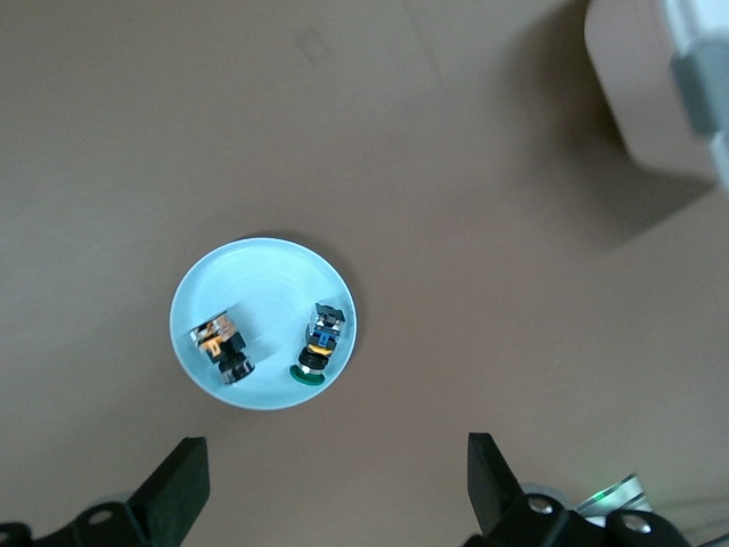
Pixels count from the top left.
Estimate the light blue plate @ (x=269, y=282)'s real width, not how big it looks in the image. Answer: My estimate is 18.7 cm.
